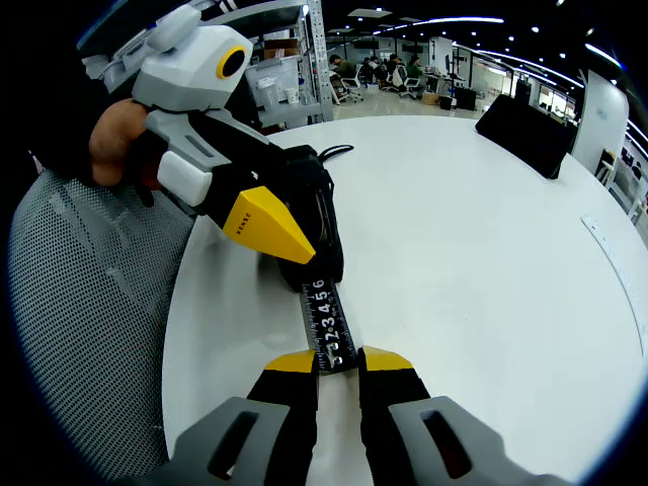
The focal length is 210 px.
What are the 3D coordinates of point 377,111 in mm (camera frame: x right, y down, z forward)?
(687, -2086, 2757)

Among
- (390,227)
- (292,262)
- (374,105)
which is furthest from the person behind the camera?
(374,105)

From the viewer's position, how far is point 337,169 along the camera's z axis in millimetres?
273

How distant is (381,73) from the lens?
11.579ft

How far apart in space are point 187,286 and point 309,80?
150.5 centimetres

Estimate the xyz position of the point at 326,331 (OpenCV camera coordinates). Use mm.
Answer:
(-3, 48, 117)

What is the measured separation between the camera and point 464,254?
0.16m

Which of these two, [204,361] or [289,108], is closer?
[204,361]

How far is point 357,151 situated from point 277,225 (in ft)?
0.83

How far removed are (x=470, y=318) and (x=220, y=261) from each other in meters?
0.22

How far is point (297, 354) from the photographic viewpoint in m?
0.09

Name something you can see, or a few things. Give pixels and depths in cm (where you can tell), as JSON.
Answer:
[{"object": "mesh chair", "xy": [82, 335]}, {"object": "case", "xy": [309, 217], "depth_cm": 12.7}, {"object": "numbered blade", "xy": [324, 315], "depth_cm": 12.5}]

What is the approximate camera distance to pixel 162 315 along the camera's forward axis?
16.0 centimetres

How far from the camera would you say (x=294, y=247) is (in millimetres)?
114

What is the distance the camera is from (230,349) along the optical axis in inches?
5.09

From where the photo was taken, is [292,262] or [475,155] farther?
[475,155]

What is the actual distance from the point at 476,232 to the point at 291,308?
7.19 inches

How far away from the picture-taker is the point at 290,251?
115 mm
